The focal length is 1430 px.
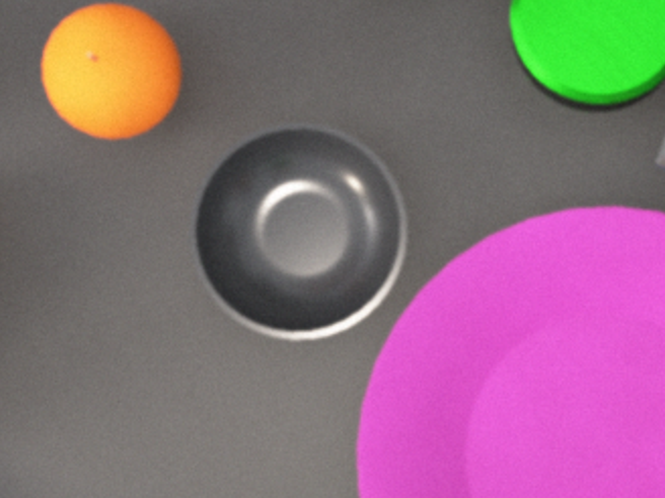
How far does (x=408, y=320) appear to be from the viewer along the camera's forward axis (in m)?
0.68

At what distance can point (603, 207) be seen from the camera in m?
0.69

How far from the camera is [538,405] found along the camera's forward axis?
2.246 ft

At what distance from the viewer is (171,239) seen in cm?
71.6

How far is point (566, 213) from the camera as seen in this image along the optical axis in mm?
672

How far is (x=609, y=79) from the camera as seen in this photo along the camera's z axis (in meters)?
0.66

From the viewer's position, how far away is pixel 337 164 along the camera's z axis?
2.292 feet

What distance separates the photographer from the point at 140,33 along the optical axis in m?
0.67
